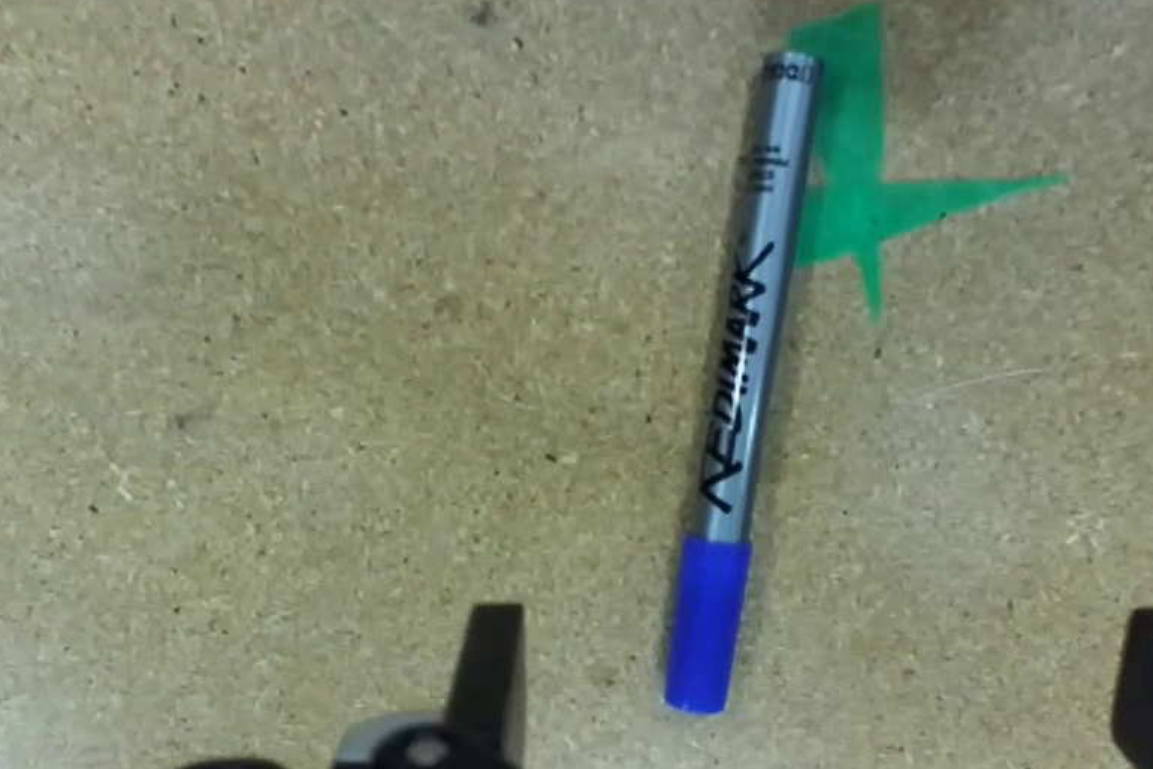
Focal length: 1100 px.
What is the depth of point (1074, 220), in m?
0.287
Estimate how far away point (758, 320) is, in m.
0.274
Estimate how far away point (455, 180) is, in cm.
28.5
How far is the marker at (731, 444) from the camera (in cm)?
27.7
